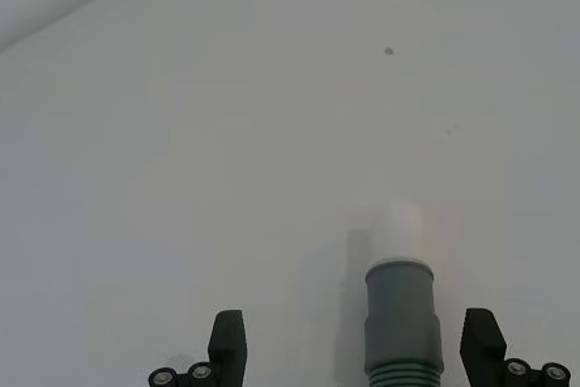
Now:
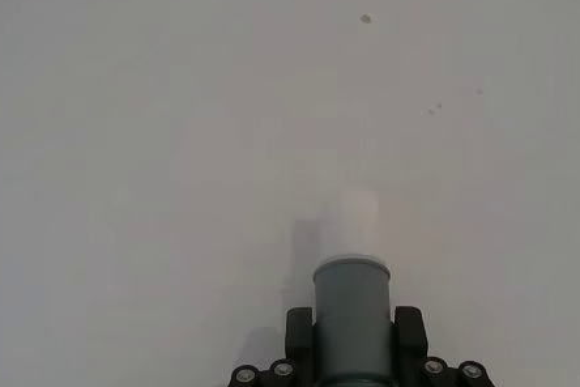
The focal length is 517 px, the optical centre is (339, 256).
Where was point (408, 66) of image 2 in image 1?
[429, 90]
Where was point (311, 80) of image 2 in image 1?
[342, 107]
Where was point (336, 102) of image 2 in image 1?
[365, 126]
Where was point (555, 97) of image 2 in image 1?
[566, 112]
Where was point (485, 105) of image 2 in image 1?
[500, 122]
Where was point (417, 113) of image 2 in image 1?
[438, 132]
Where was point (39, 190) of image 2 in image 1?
[111, 211]
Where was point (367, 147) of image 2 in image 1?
[394, 164]
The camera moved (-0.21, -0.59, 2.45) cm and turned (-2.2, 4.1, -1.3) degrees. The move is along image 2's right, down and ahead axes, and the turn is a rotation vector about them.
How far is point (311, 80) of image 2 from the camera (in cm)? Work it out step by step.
Same point in image 1: (342, 107)
Lens distortion: small
With the camera's turn undone = (342, 107) rotated by (2.2, -4.1, 1.3) degrees = (308, 85)
Shift in y = 85 - 80 = 5 px, too small to triangulate
Depth ≈ 22.5 cm
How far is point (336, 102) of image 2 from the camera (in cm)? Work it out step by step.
Same point in image 1: (365, 126)
Lens distortion: small
With the camera's turn undone = (365, 126) rotated by (2.2, -4.1, 1.3) degrees = (331, 105)
Shift in x = 331 - 336 = -5 px, too small to triangulate
Depth ≈ 22.0 cm
